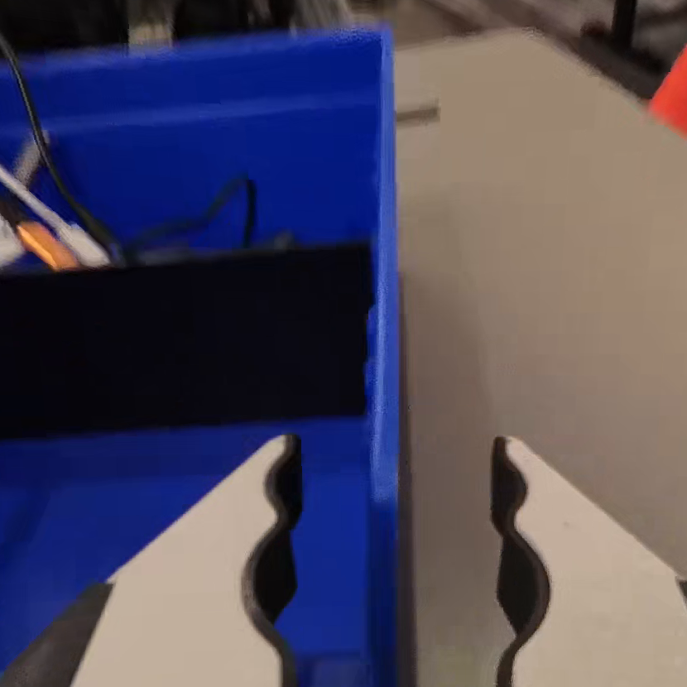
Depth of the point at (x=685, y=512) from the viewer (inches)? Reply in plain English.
Looking through the camera, the point at (x=685, y=512) is about 8 in away.

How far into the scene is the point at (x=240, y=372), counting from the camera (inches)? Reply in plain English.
The depth of the point at (x=240, y=372) is 10 in.

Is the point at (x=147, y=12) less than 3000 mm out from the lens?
Nope.

